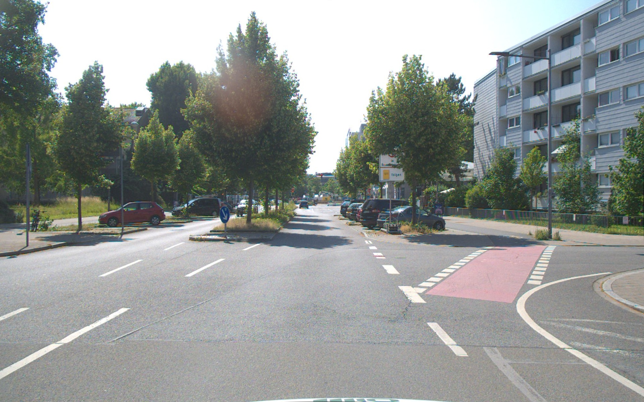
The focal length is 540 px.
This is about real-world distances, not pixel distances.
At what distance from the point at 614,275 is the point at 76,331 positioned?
10.6 meters

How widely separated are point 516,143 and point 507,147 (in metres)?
6.46

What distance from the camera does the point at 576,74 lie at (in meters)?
43.5

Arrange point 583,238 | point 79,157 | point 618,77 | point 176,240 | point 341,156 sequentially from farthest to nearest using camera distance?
point 341,156 > point 618,77 > point 79,157 > point 583,238 > point 176,240

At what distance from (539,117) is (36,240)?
40.6m

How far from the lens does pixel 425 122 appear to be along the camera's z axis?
2481 centimetres

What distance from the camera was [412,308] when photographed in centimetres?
790

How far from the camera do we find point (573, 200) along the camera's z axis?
3375 cm

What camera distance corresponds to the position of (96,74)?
2538 cm

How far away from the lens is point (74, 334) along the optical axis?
5.91 meters

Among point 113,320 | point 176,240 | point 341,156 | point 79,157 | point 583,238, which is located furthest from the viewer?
point 341,156

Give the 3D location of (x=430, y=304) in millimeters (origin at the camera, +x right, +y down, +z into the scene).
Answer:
(1554, 1537, 8145)

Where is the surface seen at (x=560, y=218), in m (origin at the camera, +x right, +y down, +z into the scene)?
(12.50, 1.09, 29.06)

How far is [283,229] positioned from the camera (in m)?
27.4

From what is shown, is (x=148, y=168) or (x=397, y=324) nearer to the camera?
(x=397, y=324)

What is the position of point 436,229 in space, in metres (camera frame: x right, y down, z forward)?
(5.49, 1.54, 27.10)

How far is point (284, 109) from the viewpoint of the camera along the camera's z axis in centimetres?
2675

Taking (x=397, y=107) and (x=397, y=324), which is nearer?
(x=397, y=324)

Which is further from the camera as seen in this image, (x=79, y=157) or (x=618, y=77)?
(x=618, y=77)

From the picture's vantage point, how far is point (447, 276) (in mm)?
10968

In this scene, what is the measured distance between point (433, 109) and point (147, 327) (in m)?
20.7

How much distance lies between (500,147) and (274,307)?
153 feet

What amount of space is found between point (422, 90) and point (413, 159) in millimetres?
3025
